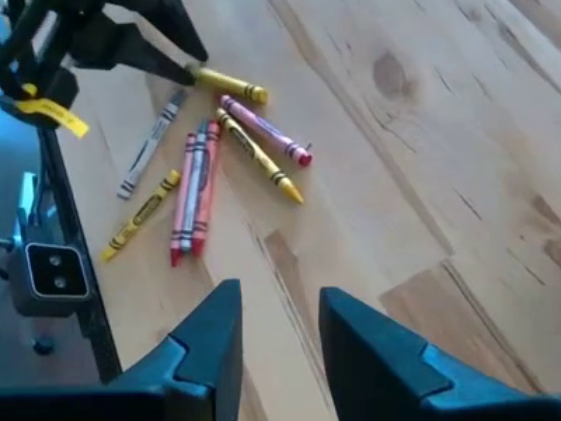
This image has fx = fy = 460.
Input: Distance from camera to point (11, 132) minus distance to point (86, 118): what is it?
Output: 59.9 in
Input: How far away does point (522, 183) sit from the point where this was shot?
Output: 8.6 in
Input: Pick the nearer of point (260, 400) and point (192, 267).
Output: point (260, 400)
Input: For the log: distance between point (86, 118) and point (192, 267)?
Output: 7.2 in
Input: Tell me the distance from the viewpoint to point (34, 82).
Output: 9.3 in
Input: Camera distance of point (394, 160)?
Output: 9.8 in
